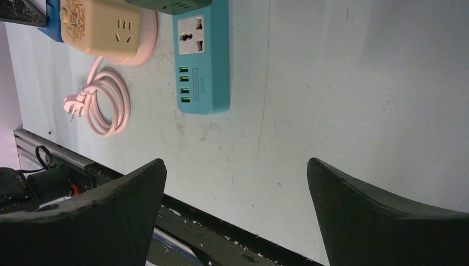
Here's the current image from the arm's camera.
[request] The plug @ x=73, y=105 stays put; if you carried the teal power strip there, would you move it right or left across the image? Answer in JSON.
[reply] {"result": "left"}
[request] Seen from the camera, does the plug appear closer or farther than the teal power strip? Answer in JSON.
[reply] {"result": "farther"}
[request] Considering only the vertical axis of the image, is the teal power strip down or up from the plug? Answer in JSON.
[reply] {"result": "up"}
